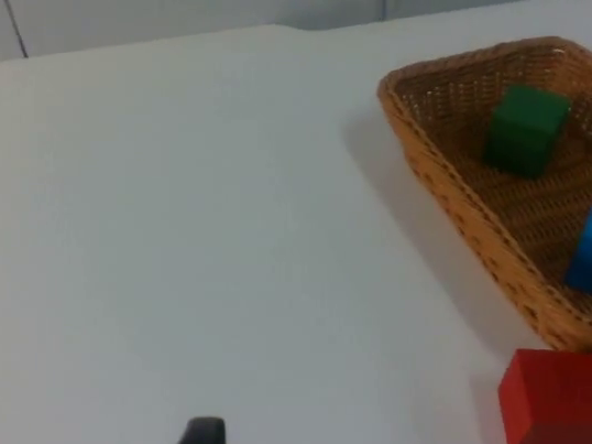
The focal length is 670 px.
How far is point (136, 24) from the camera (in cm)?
71.0
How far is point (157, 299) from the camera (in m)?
0.50
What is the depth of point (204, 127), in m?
0.63
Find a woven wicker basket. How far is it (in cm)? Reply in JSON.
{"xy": [522, 225], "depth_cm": 52.2}
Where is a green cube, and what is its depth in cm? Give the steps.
Position in the image: (529, 116)
Opposite edges: (511, 172), (538, 90)
Apparent span = √((538 - 511)² + (172 - 90)²) = 86 px
True span ≈ 6.7 cm
Distance from the camera = focal length × true span / apparent span = 670 × 6.7 / 86 = 52.2 cm
